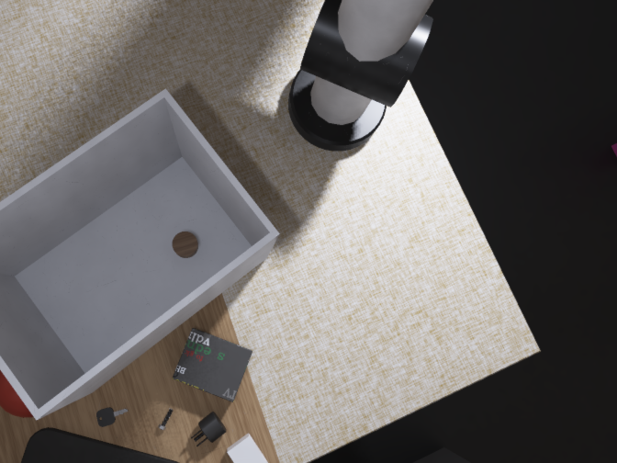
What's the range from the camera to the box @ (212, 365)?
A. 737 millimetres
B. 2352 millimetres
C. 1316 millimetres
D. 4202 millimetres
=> A. 737 millimetres
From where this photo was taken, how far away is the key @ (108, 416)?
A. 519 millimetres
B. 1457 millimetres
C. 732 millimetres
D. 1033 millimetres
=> C. 732 millimetres
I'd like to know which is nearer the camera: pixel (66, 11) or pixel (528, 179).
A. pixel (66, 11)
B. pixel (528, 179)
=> A. pixel (66, 11)
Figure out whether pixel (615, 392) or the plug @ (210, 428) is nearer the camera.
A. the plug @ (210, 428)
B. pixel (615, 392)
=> A. the plug @ (210, 428)
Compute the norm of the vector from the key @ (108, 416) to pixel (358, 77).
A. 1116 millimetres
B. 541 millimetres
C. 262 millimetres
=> B. 541 millimetres
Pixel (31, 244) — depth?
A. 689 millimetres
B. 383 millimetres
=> A. 689 millimetres
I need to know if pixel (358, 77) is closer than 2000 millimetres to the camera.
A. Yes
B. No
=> A. Yes
